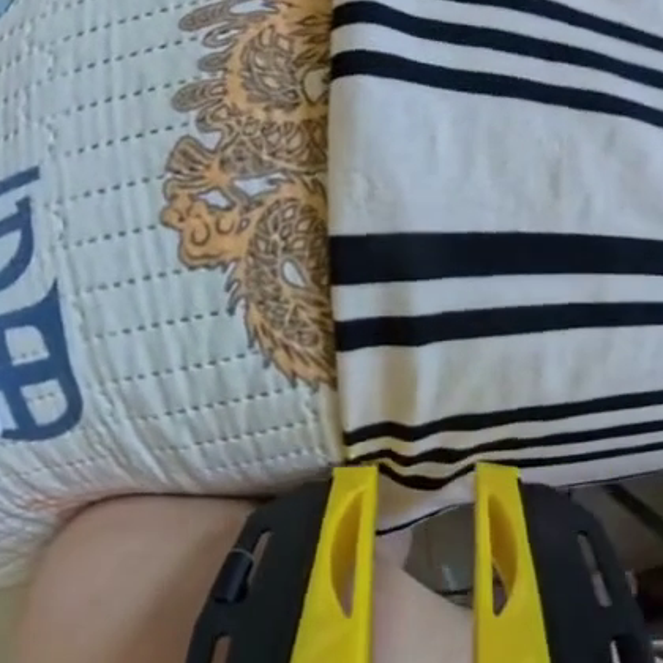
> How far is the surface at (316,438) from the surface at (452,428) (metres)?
I get 0.047 m.
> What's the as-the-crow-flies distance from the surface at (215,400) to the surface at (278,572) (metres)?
Looks like 0.068 m.
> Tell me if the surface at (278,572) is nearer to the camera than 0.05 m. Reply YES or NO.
NO
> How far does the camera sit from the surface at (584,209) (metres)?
I'd estimate 0.129 m.
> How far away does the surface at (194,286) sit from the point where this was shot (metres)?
That's 0.129 m.
